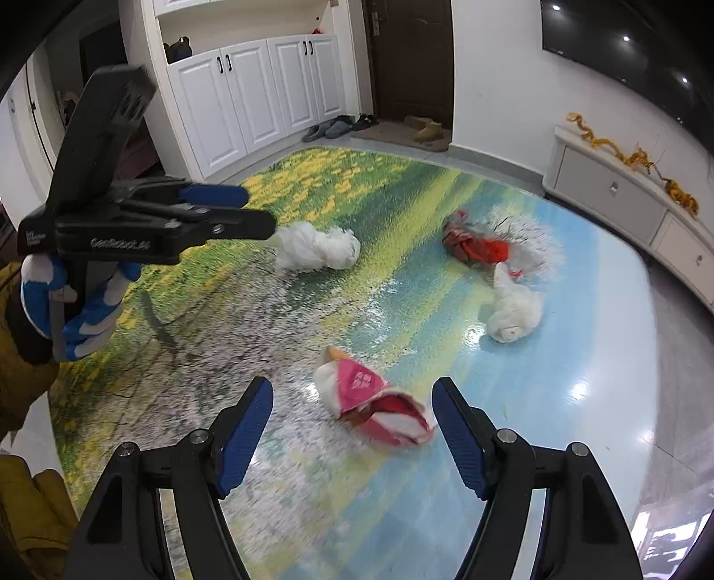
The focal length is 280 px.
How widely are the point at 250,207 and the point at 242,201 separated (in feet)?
0.418

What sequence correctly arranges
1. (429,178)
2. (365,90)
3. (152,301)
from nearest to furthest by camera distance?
1. (152,301)
2. (429,178)
3. (365,90)

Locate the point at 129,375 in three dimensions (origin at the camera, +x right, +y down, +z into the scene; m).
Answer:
(-0.200, 0.058, 0.181)

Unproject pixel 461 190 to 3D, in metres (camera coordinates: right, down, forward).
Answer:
(0.132, -0.146, 0.293)

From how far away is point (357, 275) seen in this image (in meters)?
0.221

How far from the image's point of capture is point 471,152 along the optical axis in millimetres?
1328

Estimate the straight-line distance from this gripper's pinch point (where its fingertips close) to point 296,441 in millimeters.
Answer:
54

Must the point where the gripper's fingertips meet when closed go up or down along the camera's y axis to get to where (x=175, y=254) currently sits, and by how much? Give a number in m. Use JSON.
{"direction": "up", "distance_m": 0.064}

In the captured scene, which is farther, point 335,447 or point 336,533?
point 335,447

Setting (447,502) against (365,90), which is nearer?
(447,502)

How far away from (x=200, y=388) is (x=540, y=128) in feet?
5.455

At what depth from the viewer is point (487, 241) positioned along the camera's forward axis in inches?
7.53

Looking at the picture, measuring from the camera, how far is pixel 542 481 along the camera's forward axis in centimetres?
5.5

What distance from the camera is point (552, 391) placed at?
0.141 m

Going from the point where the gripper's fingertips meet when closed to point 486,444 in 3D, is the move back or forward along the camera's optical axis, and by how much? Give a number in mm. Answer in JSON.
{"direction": "back", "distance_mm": 61}

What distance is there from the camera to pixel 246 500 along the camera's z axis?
0.122 m

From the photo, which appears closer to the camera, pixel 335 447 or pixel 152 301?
pixel 335 447

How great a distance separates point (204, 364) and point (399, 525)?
0.560 feet

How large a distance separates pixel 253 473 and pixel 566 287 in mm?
280

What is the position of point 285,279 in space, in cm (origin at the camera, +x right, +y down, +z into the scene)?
(-5.7, -2.7, 22.7)

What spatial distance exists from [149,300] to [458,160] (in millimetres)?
1704

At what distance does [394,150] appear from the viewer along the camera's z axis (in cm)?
155.0

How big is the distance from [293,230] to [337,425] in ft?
0.484

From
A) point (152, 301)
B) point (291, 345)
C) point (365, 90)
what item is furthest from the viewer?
point (365, 90)

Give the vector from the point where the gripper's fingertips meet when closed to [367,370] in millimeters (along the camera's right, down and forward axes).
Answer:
(6, -5, 13)

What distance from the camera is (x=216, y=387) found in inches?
6.72

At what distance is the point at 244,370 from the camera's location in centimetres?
17.7
